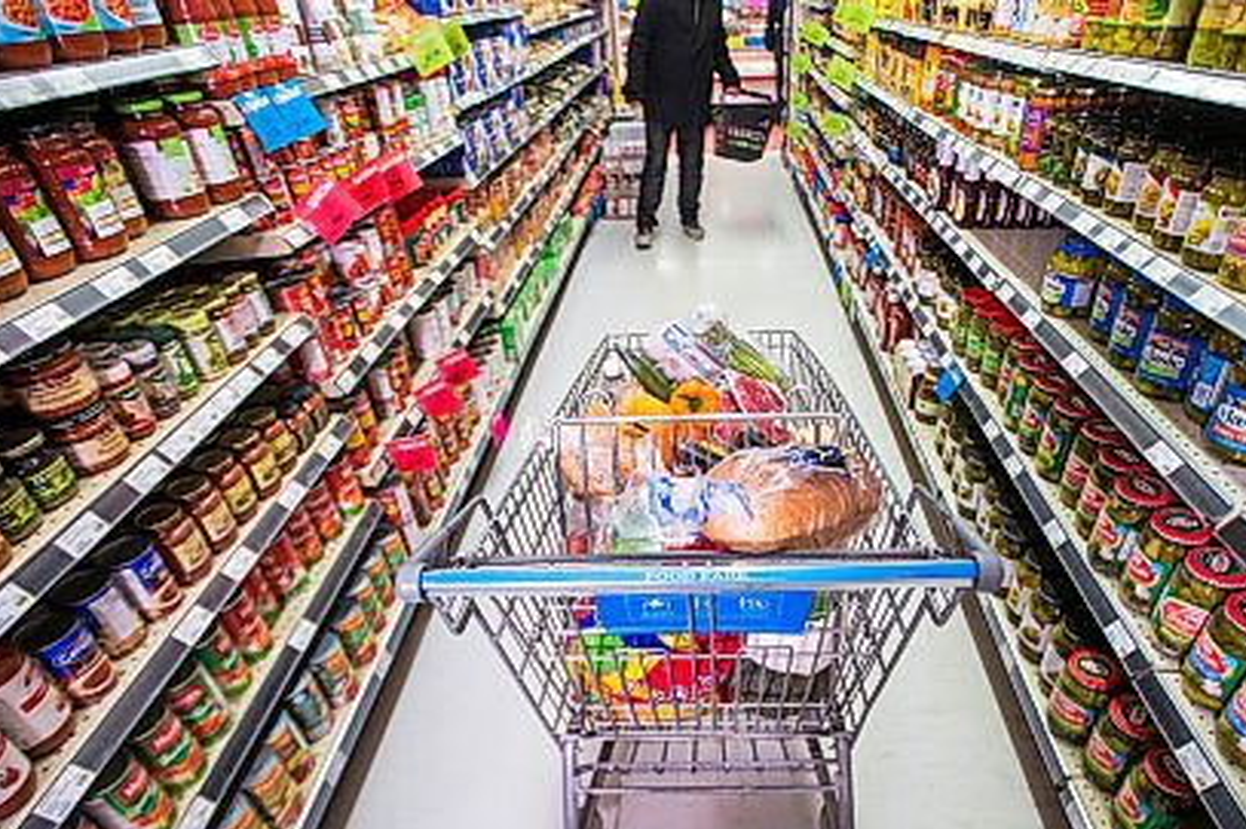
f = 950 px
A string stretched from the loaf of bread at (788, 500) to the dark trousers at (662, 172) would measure 3.70 meters.
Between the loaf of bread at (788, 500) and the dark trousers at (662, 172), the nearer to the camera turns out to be the loaf of bread.
